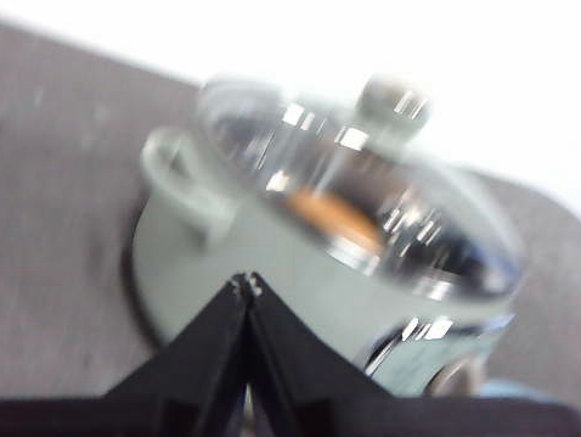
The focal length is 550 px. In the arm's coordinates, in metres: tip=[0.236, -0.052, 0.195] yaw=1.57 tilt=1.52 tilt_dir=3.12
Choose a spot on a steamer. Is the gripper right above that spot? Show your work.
Steamer: pixel (274, 252)
Going straight down, the gripper lands: below the picture
Error right in the picture ~ 0.041 m
Error up in the picture ~ 0.132 m
Picture right, in the arm's axes = (cos(yaw), sin(yaw)) = (cos(1.57), sin(1.57)) = (0.001, 1.000)
Picture up, in the arm's axes = (-sin(yaw), cos(yaw)) = (-1.000, 0.001)
Move = error right * picture right + error up * picture up = 0.041 * (0.001, 1.000) + 0.132 * (-1.000, 0.001) = (-0.132, 0.041) m
New position = tip + move = (0.236, -0.052) + (-0.132, 0.041) = (0.104, -0.011) m
Length of the move = sqrt((-0.132)**2 + 0.041**2) = 0.138 m
Lined up (within 0.02 m)? 0.138 >= 0.02, so no
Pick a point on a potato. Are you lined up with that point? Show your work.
Potato: pixel (334, 217)
Going straight down, the gripper lands: below the picture
Error right in the picture ~ 0.091 m
Error up in the picture ~ 0.213 m
Picture right, in the arm's axes = (cos(yaw), sin(yaw)) = (cos(1.57), sin(1.57)) = (0.001, 1.000)
Picture up, in the arm's axes = (-sin(yaw), cos(yaw)) = (-1.000, 0.001)
Move = error right * picture right + error up * picture up = 0.091 * (0.001, 1.000) + 0.213 * (-1.000, 0.001) = (-0.213, 0.091) m
New position = tip + move = (0.236, -0.052) + (-0.213, 0.091) = (0.023, 0.039) m
Length of the move = sqrt((-0.213)**2 + 0.091**2) = 0.232 m
Lined up (within 0.02 m)? 0.232 >= 0.02, so no
